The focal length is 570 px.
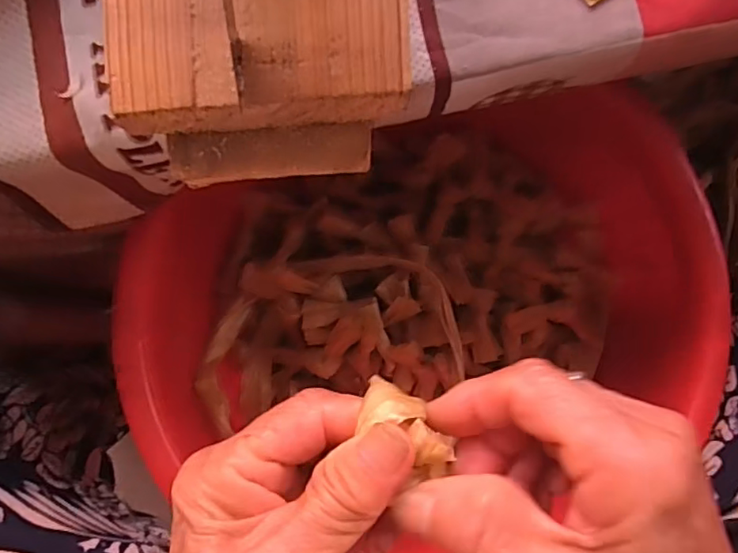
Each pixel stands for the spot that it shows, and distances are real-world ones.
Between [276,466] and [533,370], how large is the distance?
0.084m

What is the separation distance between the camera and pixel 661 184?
321 millimetres

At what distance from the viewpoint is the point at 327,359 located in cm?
37.2

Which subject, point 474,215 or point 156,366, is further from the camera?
point 474,215

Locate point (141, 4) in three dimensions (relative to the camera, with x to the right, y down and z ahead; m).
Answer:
(-0.064, -0.077, 0.169)

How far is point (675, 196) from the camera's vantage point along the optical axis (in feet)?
1.033

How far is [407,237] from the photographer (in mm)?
382

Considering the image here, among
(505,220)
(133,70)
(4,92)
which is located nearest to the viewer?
(133,70)

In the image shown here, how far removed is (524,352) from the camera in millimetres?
392

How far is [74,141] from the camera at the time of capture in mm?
208

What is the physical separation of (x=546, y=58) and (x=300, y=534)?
187mm

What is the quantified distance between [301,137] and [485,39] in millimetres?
83

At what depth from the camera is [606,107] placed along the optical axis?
13.00 inches

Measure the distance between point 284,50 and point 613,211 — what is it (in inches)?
10.64

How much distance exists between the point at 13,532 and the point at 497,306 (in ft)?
1.003

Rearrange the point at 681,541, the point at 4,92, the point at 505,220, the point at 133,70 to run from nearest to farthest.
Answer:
the point at 681,541, the point at 133,70, the point at 4,92, the point at 505,220

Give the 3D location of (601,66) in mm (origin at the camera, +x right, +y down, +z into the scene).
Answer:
(94, -84, 225)

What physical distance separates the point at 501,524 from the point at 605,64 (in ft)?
0.588

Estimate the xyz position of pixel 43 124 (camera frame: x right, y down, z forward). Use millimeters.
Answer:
(-112, -53, 207)

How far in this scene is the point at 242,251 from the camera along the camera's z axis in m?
0.397

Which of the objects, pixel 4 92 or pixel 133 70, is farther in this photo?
pixel 4 92

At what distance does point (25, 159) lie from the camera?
207mm
